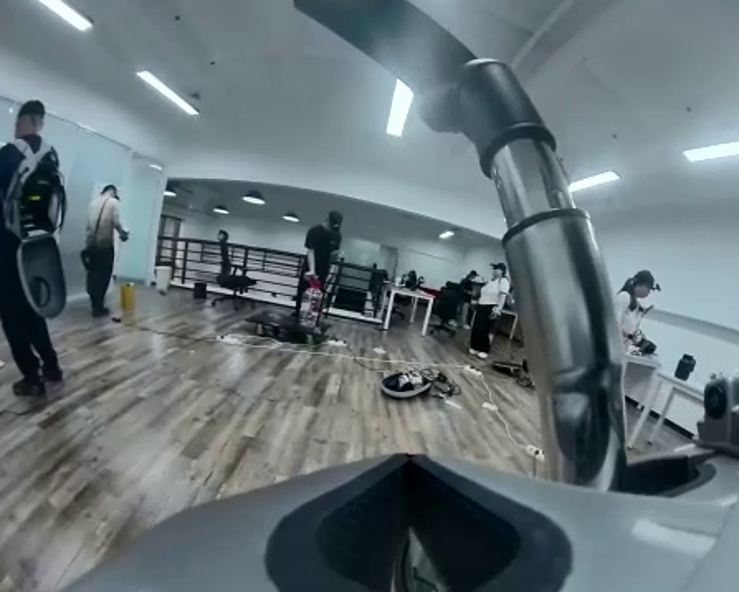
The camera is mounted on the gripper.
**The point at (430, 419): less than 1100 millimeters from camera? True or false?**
False.

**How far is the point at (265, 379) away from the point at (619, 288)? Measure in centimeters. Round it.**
About 504 centimeters.

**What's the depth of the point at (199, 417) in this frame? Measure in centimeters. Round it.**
About 122 centimeters.

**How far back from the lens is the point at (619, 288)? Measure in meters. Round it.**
About 2.92 meters.

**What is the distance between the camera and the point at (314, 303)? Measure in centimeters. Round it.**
About 286 centimeters.

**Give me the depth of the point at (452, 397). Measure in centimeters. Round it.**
About 203 centimeters.

